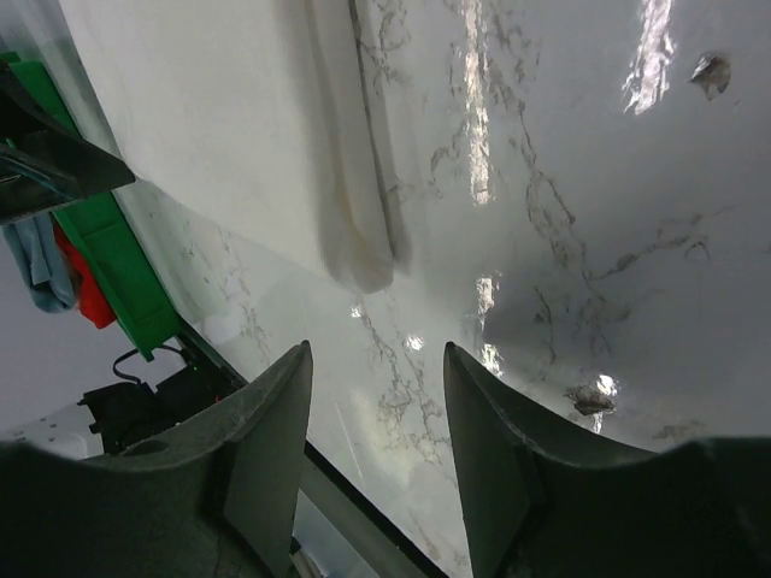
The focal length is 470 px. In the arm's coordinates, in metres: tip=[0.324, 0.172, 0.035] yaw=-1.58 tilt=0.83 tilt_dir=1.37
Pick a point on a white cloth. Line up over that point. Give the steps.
White cloth: at (231, 99)
Spot straight below the gripper: (433, 315)
Gap right in the picture: about -0.073 m
Gap up in the picture: about 0.060 m
Picture right, in the arm's axes = (cos(yaw), sin(yaw)) = (cos(-1.58), sin(-1.58)) = (-0.009, -1.000)
Picture up, in the arm's axes = (-sin(yaw), cos(yaw)) = (1.000, -0.009)
Move = gap right * picture right + gap up * picture up = -0.073 * (-0.009, -1.000) + 0.060 * (1.000, -0.009) = (0.061, 0.072) m
Goal = tip + move = (0.324, 0.172) + (0.061, 0.072) = (0.385, 0.244) m
Distance to move = sqrt(0.061^2 + 0.072^2) = 0.094 m
Lined up already (within 0.02 m)? 0.094 >= 0.02, so no
